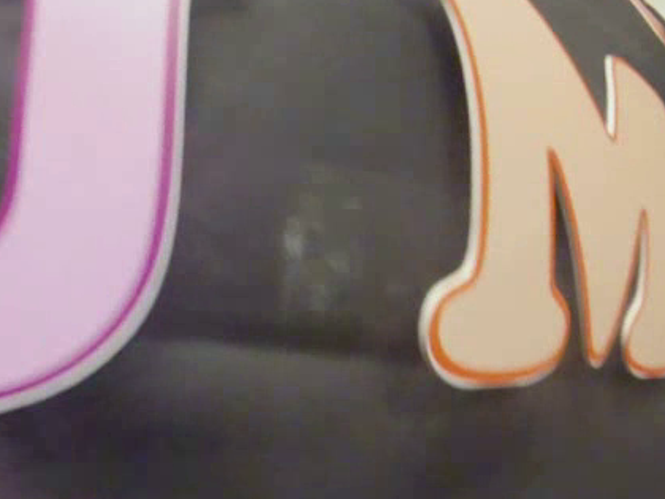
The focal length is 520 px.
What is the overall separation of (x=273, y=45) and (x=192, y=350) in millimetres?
158

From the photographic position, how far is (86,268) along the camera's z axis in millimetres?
181

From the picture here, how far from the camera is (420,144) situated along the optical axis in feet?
0.78

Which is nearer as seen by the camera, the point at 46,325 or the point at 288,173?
the point at 46,325

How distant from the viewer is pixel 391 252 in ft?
0.75

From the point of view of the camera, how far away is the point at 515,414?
264 millimetres

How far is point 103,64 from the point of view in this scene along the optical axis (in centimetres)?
19.0

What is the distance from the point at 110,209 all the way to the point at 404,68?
15.9cm

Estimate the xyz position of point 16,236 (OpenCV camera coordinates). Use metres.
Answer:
(-0.118, -0.011, 0.174)

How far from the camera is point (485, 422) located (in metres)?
0.26

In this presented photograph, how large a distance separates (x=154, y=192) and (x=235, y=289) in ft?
0.18

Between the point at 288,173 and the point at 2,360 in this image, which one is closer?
the point at 2,360

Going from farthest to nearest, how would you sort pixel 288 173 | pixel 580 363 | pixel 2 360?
pixel 580 363 > pixel 288 173 > pixel 2 360

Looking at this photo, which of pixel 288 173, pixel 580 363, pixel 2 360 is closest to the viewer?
pixel 2 360

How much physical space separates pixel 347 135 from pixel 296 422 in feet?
0.47

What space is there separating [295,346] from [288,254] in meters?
0.04

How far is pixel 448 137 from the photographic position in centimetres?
24.5

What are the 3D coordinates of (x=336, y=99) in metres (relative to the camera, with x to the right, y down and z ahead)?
(0.007, -0.077, 0.226)

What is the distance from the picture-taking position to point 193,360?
0.20 metres

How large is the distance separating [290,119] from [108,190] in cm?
8.3

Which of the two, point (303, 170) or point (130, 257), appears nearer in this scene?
point (130, 257)

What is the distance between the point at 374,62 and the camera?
235 mm

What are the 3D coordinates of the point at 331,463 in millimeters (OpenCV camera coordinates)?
(4, 108, 218)
